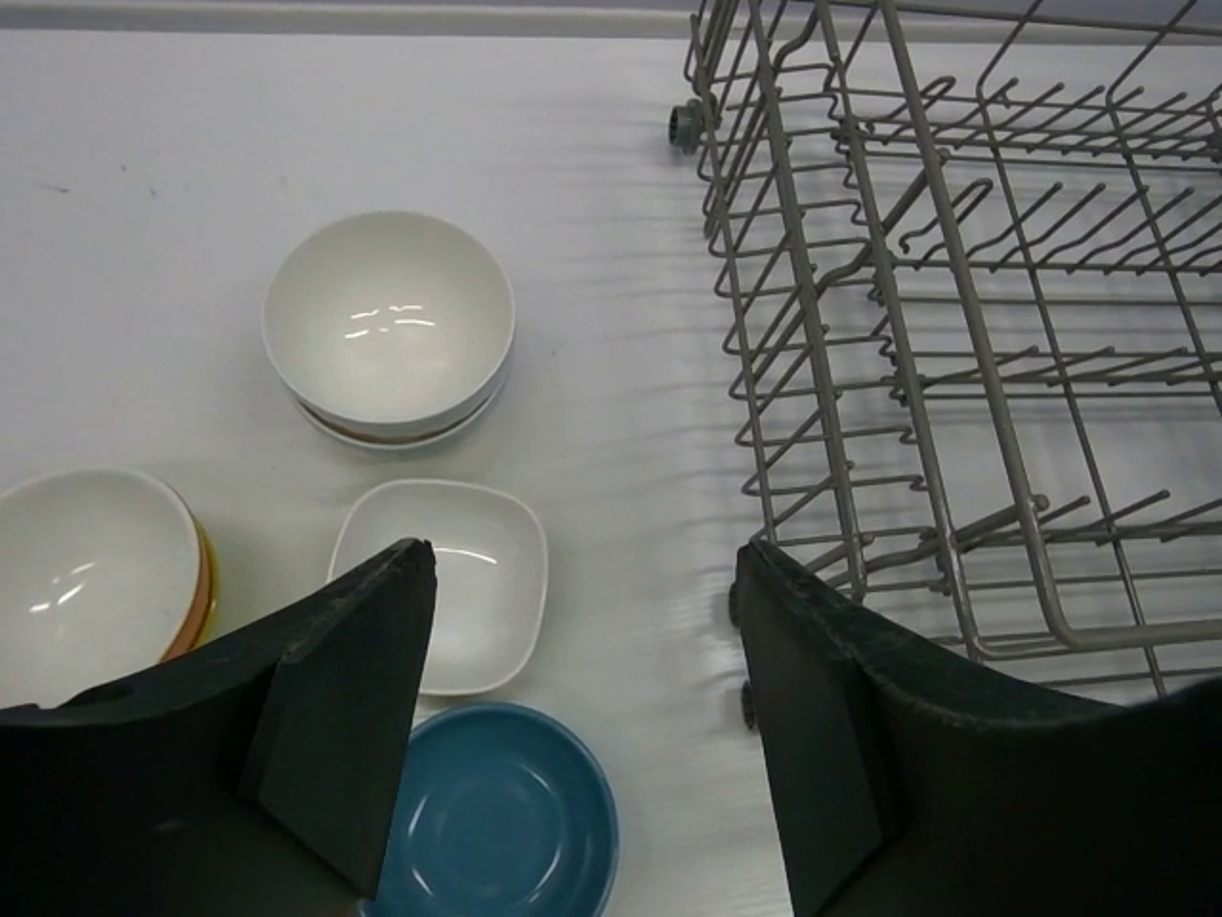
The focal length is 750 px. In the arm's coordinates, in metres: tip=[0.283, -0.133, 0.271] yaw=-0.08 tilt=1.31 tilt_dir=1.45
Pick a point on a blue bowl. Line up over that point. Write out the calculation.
Blue bowl: at (501, 812)
Going straight down, the gripper lands at: (534, 704)
Error right in the image ≈ -0.014 m
Error up in the image ≈ -0.050 m
Image right, in the arm's axes = (cos(yaw), sin(yaw)) = (cos(-0.08), sin(-0.08)) = (0.997, -0.080)
Image up, in the arm's axes = (-sin(yaw), cos(yaw)) = (0.080, 0.997)
Move = error right * image right + error up * image up = -0.014 * (0.997, -0.080) + (-0.050) * (0.080, 0.997) = (-0.018, -0.049) m
New position = tip + move = (0.283, -0.133) + (-0.018, -0.049) = (0.265, -0.182) m
Distance to move = sqrt((-0.018)^2 + (-0.049)^2) = 0.052 m
Lined up before the move (within 0.02 m)? 0.052 >= 0.02, so no
